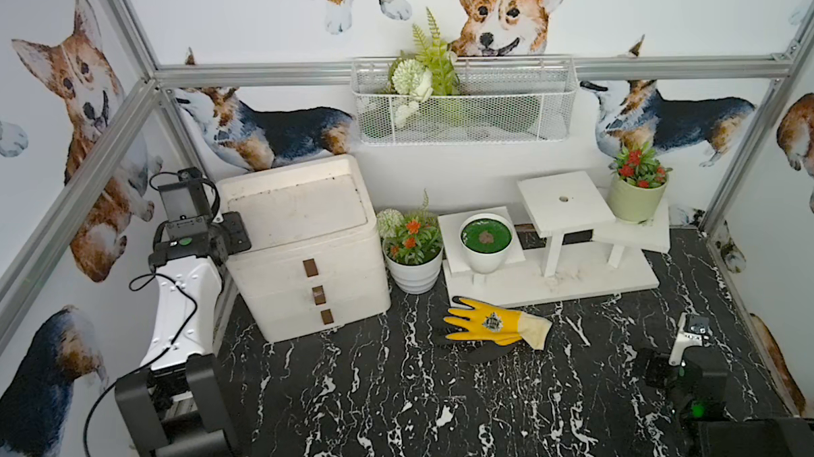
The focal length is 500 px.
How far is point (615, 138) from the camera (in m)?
1.09
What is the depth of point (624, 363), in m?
1.01
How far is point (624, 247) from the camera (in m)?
1.10
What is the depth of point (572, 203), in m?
0.98
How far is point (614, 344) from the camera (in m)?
1.04
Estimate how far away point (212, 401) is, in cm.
49.3
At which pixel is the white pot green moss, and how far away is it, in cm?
(487, 238), 91.1 cm
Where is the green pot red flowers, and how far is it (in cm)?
(638, 180), 97.3 cm
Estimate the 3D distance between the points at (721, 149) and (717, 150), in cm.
0.8
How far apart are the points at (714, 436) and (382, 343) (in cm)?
62.3
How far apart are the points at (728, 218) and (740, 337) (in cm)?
32.5
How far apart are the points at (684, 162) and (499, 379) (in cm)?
63.5
